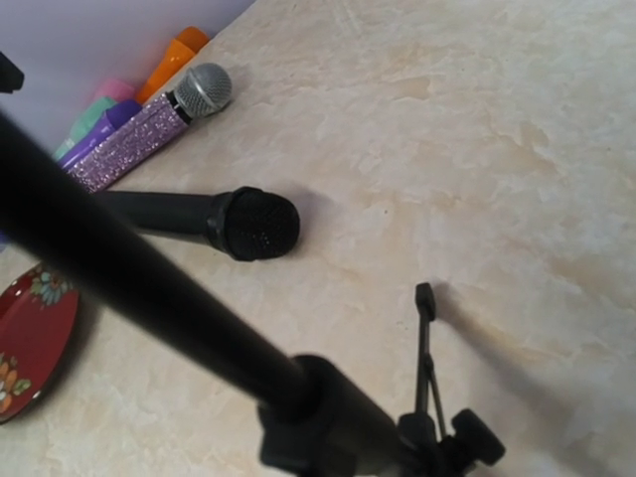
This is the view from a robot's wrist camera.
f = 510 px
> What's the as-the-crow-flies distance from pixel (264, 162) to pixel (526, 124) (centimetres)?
About 20.4 cm.
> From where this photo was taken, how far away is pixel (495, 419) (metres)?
About 0.222 m.
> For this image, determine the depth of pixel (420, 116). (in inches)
About 14.2 in.
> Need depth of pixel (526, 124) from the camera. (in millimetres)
About 313 mm.
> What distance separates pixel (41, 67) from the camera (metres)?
About 0.533 m.
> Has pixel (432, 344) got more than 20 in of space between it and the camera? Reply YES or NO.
NO.
